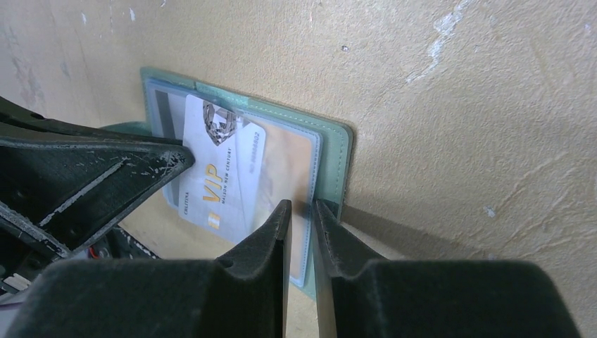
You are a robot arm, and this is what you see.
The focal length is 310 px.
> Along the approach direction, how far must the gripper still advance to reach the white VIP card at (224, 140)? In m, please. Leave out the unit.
0.038
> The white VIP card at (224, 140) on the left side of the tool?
yes
